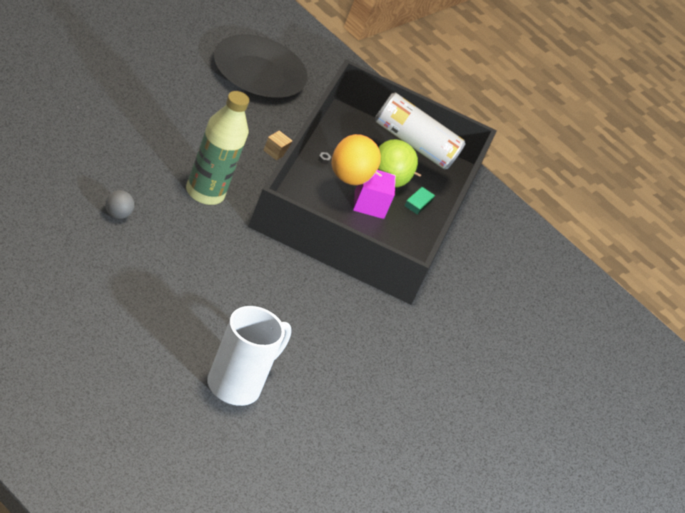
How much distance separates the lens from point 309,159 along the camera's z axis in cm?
317.0

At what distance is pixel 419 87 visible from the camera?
186.84 inches

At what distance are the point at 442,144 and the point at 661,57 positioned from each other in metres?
2.129

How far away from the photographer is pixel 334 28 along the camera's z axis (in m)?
4.810

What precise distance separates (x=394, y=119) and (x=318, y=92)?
0.661 ft

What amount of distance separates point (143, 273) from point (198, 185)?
0.193 meters

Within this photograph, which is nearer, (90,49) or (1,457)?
(1,457)

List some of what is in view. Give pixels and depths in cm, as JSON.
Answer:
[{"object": "cube", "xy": [375, 194], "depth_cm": 309.2}, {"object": "can", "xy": [419, 131], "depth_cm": 314.7}]

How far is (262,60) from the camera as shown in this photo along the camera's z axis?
130.46 inches

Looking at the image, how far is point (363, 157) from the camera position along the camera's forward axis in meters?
3.044

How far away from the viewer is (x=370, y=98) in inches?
129.12

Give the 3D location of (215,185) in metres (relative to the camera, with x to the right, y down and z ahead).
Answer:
(-0.182, -0.101, 3.002)

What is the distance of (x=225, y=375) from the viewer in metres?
2.724

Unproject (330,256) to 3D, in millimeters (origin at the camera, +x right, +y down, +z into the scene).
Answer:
(-18, 1, 3000)

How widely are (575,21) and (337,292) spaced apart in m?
2.339

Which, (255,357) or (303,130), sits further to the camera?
(303,130)

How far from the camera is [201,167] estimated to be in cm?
299.0
